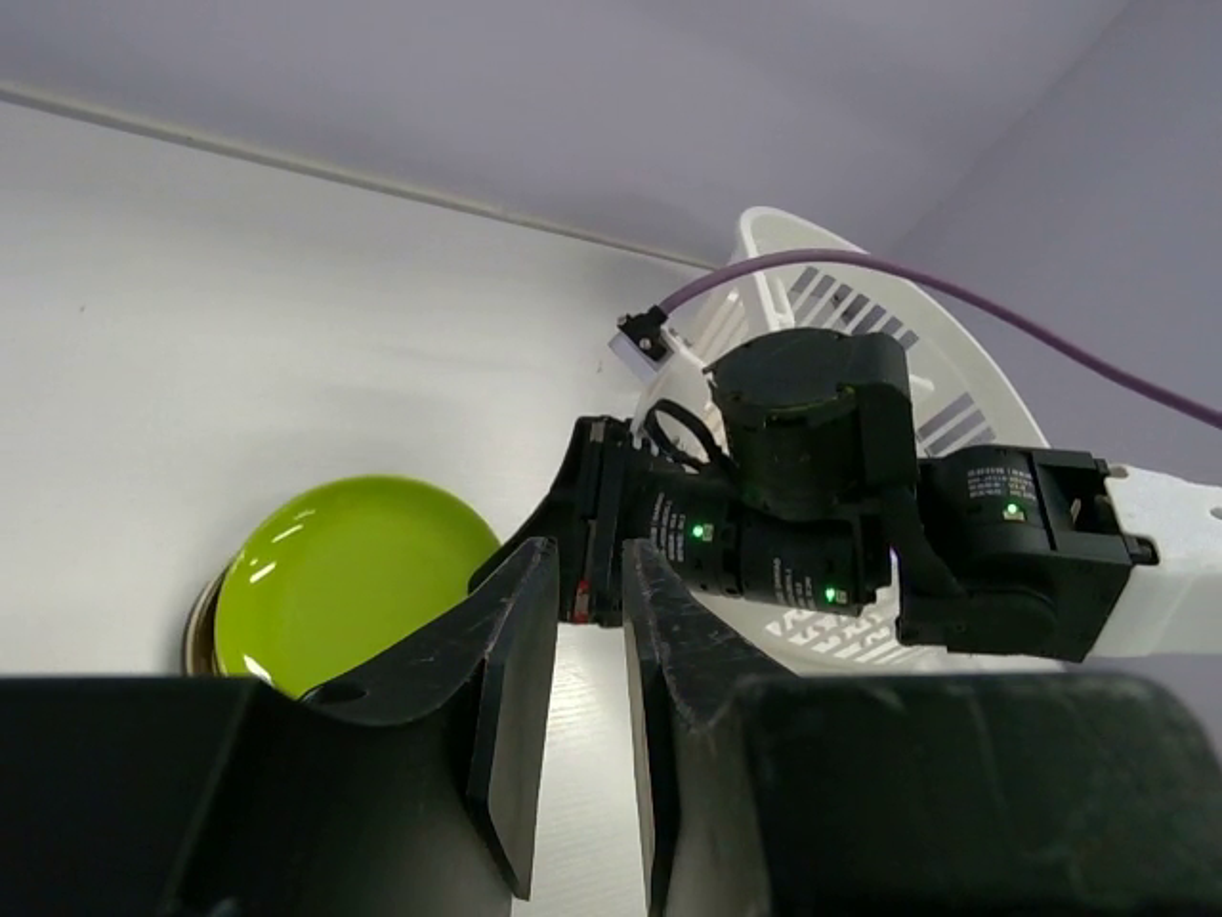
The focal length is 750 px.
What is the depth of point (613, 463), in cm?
33.0
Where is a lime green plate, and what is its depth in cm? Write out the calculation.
Pixel: (367, 558)
Endpoints: (216, 650), (458, 500)
Span in pixels = √((458 - 216)² + (650 - 500)²) = 285 px
True span ≈ 15.4 cm
Distance from the camera = focal length · true span / span in pixels = 750 · 15.4 / 285 = 40.5 cm
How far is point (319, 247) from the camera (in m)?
0.597
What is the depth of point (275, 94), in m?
0.624
